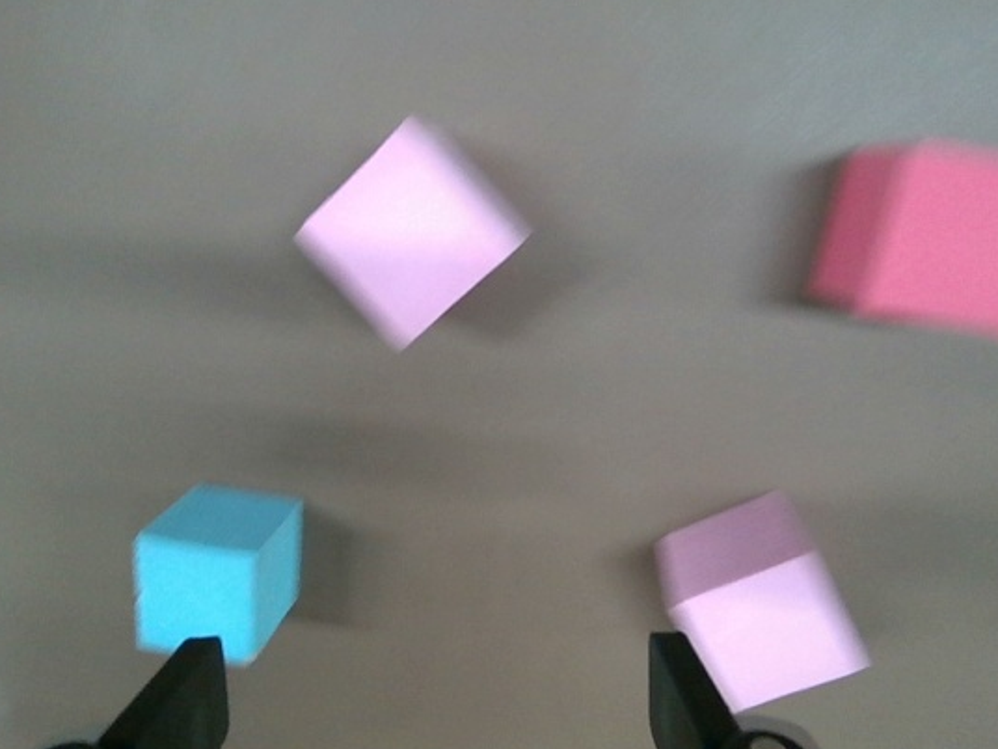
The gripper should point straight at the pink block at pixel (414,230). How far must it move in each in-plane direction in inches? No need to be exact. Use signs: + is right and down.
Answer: -1, -4
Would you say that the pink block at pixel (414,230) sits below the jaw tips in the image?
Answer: no
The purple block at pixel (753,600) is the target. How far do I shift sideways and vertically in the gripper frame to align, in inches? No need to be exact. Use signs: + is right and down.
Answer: 5, 2
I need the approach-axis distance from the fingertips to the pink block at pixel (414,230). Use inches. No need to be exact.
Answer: 5
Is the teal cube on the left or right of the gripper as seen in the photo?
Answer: left
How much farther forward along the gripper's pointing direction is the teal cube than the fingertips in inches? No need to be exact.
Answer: 6
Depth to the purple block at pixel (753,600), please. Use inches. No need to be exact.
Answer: 12
